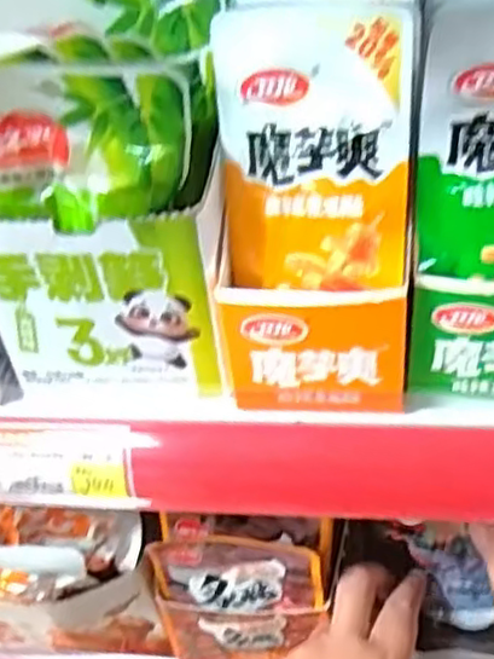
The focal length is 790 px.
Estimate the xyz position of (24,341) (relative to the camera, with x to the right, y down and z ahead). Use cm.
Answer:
(-9.4, 0.5, 33.6)

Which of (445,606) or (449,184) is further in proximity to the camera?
(445,606)

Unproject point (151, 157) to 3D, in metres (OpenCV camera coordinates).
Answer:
(-0.033, -0.058, 0.278)

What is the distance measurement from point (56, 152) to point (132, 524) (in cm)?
23.7

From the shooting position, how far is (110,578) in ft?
1.447

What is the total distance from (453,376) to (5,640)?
0.348 meters

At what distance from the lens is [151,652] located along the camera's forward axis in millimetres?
494

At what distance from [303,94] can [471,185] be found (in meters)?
0.068

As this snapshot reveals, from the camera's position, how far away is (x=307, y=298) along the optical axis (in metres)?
0.296

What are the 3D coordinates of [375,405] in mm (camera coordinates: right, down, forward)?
(53, 32, 328)

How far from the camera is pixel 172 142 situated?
27.3 centimetres

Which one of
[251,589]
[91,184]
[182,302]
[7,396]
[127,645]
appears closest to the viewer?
[91,184]

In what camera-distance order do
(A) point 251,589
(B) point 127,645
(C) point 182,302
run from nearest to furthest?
(C) point 182,302 < (A) point 251,589 < (B) point 127,645

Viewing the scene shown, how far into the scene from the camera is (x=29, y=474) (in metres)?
0.352

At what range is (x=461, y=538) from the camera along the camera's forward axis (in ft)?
1.431

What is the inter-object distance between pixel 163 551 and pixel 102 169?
0.230m

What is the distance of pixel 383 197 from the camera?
0.294 meters

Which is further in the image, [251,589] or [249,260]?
[251,589]

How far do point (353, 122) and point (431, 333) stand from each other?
0.279ft

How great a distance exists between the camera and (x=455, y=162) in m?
0.291

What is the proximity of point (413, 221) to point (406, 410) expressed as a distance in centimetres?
8.0

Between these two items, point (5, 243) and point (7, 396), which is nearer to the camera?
point (5, 243)

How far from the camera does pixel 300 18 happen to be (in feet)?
0.906
